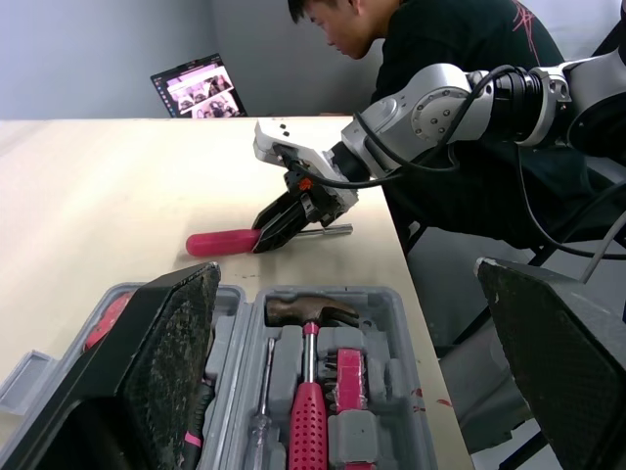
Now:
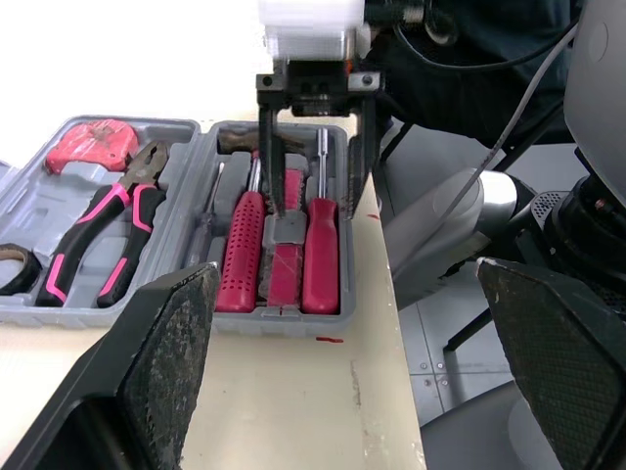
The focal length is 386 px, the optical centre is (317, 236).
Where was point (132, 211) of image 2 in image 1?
hidden
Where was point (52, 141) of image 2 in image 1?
[92, 319]
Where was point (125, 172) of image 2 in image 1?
hidden
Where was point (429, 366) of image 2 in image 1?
out of view
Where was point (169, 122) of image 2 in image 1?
hidden
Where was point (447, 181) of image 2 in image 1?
hidden
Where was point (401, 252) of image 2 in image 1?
[458, 401]
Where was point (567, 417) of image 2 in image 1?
on the gripper
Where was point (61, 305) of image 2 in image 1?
out of view
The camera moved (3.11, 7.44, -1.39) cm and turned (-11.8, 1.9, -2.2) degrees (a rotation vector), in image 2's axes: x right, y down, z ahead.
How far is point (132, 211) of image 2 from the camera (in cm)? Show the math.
Match in image 1: hidden, so can't triangulate
Estimated depth ~ 26.2 cm
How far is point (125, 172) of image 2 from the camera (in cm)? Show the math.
Match in image 1: hidden, so can't triangulate
Estimated depth ~ 30.2 cm
